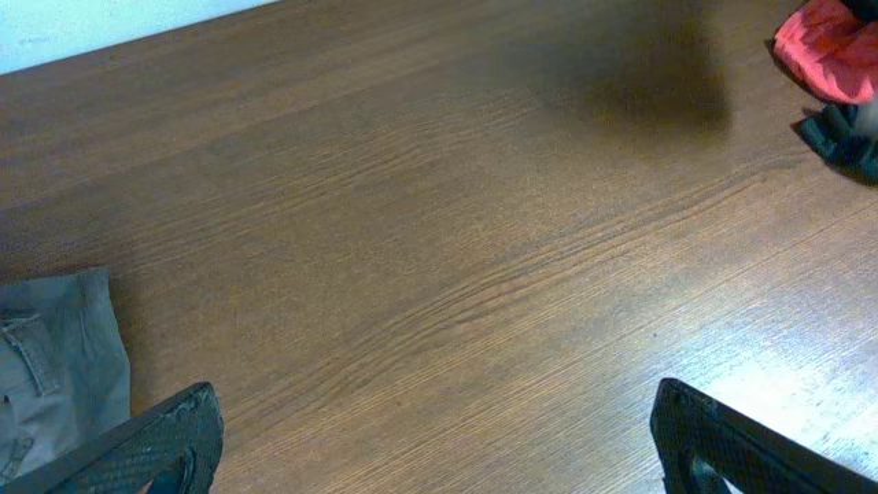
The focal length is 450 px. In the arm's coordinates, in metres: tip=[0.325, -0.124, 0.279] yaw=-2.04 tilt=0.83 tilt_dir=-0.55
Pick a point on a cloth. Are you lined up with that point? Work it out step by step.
Cloth: at (65, 375)
Spot straight below the gripper: (405, 416)
Error right in the picture ≈ -0.234 m
Error up in the picture ≈ 0.021 m
Picture right, in the arm's axes = (cos(yaw), sin(yaw)) = (cos(-2.04), sin(-2.04)) = (-0.452, -0.892)
Picture up, in the arm's axes = (-sin(yaw), cos(yaw)) = (0.892, -0.452)
Move = error right × picture right + error up × picture up = -0.234 × (-0.452, -0.892) + 0.021 × (0.892, -0.452) = (0.125, 0.199) m
New position = tip + move = (0.325, -0.124) + (0.125, 0.199) = (0.450, 0.075) m
Length of the move = √(0.125² + 0.199²) = 0.235 m
Lined up (within 0.02 m)? 0.235 ≥ 0.02, so no
